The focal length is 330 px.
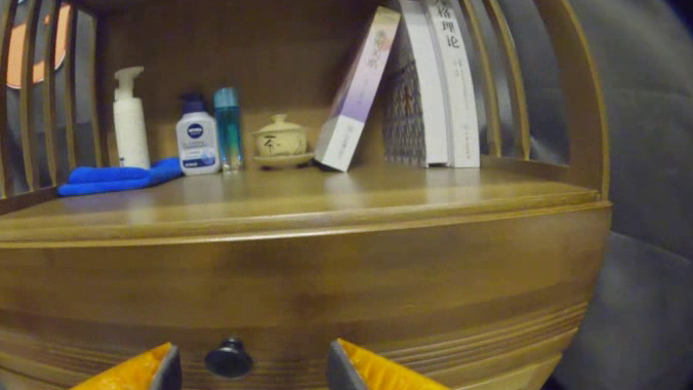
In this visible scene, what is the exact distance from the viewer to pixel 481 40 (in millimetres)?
326

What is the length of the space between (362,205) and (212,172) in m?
0.34

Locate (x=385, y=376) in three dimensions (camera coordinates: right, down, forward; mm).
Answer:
(21, 78, 110)

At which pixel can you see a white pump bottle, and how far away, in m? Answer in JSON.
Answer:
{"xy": [130, 119], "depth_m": 0.374}

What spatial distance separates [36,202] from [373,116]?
49.0 cm

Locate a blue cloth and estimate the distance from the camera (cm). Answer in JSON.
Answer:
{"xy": [120, 178], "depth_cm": 32.0}

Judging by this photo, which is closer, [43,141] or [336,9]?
[43,141]

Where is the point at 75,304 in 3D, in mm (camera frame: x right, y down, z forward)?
(-153, 74, 133)

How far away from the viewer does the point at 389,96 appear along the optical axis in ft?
1.52

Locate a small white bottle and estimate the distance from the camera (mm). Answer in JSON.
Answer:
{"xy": [198, 137], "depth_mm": 429}

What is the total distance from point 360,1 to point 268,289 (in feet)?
1.81

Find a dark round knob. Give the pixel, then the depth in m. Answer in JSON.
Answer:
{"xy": [229, 357], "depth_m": 0.135}

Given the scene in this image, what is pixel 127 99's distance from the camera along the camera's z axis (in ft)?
1.22

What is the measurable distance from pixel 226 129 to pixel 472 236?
0.39 metres

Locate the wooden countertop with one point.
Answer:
[304, 196]

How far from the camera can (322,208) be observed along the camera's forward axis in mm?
173

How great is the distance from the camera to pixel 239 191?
10.15 inches

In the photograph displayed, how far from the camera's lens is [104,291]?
136mm

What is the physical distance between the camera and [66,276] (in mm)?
130

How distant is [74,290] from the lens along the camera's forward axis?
0.13 metres

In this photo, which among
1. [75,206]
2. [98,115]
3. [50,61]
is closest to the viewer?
[75,206]

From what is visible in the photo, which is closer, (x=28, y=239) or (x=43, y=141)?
(x=28, y=239)

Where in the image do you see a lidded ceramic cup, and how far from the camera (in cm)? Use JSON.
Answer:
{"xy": [281, 140], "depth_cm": 41.5}
